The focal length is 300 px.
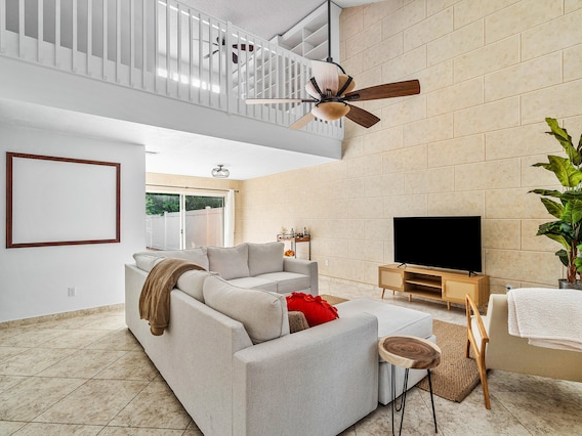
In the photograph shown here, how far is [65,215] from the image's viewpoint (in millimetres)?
3675

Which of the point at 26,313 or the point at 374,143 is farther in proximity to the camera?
the point at 374,143

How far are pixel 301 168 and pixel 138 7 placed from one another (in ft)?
12.0

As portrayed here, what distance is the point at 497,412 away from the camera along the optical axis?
6.02 feet

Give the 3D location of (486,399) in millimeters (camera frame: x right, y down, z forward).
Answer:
(1233, 1148, 1879)

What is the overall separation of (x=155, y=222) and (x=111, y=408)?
6376 mm

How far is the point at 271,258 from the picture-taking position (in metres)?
4.37

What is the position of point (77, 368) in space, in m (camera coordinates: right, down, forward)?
(-1.70, 1.20, 2.44)

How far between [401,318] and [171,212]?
6.75 meters

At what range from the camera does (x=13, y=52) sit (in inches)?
102

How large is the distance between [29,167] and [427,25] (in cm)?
537

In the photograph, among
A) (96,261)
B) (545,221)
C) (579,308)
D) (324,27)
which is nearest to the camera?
(579,308)

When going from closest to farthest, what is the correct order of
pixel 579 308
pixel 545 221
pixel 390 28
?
pixel 579 308 → pixel 545 221 → pixel 390 28

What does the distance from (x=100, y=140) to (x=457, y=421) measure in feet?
15.0

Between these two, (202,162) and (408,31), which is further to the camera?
(202,162)

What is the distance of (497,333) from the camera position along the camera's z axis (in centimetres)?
183

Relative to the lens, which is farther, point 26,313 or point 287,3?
point 287,3

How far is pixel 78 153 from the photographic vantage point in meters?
3.75

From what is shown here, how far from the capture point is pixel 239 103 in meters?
3.94

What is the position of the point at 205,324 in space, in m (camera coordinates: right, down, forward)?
(-0.44, 0.56, 1.58)

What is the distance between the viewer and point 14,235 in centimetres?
337

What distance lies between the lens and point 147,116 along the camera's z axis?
322 centimetres

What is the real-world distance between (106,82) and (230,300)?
8.85 feet
